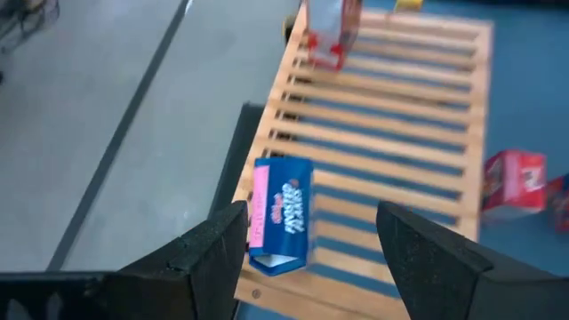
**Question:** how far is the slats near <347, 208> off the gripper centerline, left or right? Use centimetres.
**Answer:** For the slats near <347, 208>: 5.3 centimetres right.

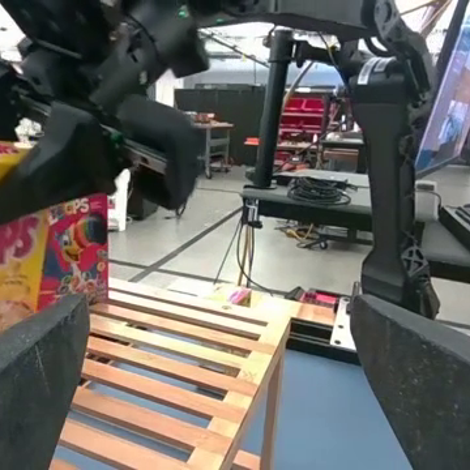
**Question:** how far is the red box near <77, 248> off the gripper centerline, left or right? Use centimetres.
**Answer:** For the red box near <77, 248>: 10.0 centimetres left.

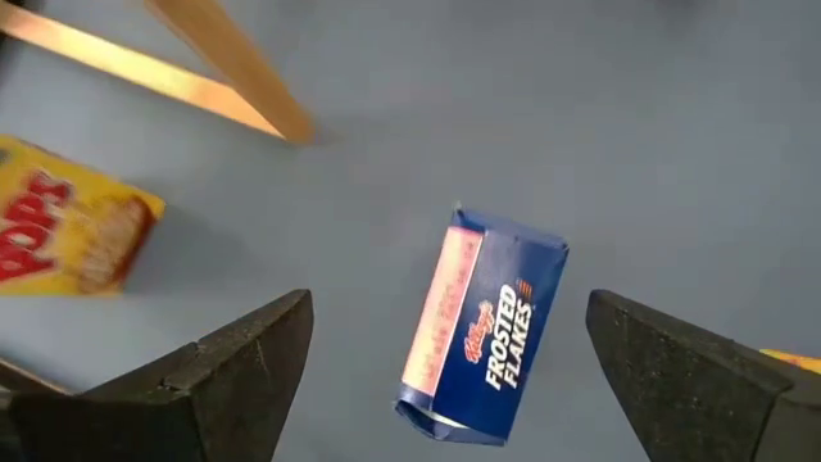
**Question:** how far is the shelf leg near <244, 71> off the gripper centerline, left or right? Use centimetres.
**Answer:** For the shelf leg near <244, 71>: 9.3 centimetres left.

